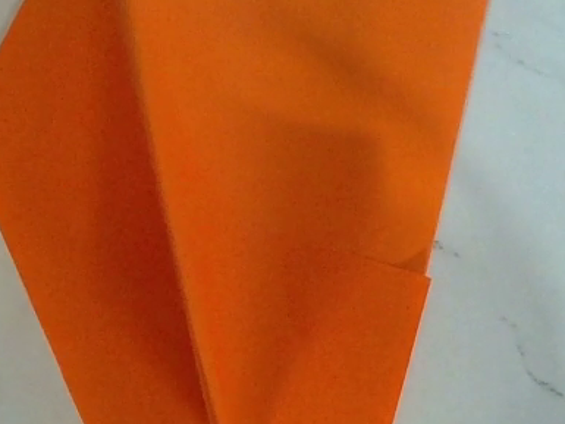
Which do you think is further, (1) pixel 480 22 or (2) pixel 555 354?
(1) pixel 480 22

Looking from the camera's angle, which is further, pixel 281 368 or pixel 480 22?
pixel 480 22

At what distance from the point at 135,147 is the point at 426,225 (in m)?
0.059

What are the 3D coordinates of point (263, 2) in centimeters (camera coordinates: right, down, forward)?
(-0.4, -4.5, 12.9)

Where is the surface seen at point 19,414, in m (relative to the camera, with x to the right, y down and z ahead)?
(-0.046, 0.036, 0.095)

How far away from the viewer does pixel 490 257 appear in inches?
4.64

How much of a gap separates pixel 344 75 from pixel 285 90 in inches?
0.50

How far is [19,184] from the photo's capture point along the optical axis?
0.359 feet

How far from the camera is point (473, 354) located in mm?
110

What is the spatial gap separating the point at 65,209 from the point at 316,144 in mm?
51

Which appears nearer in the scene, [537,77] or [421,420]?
[421,420]

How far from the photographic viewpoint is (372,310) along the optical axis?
0.356ft

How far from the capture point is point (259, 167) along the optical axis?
0.116 meters

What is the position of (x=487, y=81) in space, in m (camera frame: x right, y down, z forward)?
(0.044, -0.028, 0.133)

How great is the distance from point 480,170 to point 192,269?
63mm

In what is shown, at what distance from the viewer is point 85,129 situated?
0.115m

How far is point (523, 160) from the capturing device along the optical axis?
0.416ft

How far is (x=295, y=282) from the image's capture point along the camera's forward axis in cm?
10.9

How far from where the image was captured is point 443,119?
12.6cm

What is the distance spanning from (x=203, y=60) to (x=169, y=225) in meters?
0.037

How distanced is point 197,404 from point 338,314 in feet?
0.100
